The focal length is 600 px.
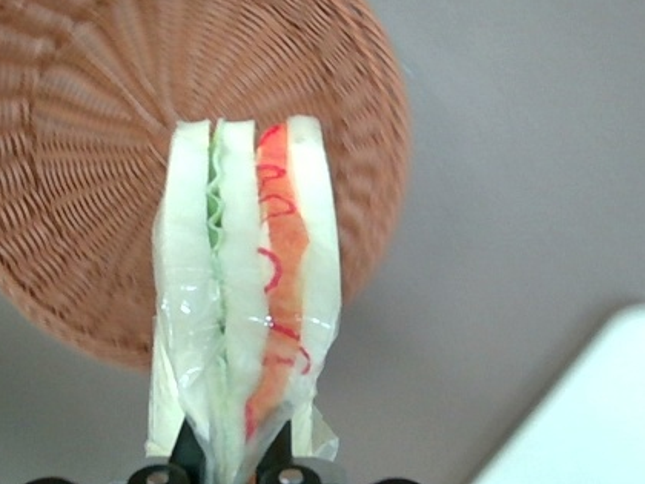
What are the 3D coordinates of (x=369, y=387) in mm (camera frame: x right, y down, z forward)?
(34, 108, 446)

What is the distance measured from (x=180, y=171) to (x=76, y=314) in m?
0.260

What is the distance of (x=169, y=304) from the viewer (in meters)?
0.153

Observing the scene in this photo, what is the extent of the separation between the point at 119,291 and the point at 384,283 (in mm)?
189

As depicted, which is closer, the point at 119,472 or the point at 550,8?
the point at 550,8

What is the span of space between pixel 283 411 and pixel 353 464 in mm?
341

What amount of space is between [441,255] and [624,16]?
0.648 feet

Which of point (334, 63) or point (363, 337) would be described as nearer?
point (334, 63)

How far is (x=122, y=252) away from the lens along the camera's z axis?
413mm

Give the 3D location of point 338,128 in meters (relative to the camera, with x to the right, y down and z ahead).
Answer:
(0.010, -0.076, 0.397)

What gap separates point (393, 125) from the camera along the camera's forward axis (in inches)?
13.93

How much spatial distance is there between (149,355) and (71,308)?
65 mm

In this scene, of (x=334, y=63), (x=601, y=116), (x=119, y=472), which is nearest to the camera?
(x=334, y=63)

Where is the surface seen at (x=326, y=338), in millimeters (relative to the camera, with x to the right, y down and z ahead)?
(1, 25, 152)

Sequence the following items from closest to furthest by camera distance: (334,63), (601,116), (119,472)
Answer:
(334,63) → (601,116) → (119,472)

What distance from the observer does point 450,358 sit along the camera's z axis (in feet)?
1.450

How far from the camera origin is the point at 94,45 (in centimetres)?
39.1

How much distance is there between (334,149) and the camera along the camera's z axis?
401mm

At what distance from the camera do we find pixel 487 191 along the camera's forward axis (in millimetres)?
421

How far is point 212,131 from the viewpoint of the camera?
7.58 inches

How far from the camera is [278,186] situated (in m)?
0.169

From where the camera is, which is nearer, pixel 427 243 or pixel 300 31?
pixel 300 31

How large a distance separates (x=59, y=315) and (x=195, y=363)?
0.923 ft
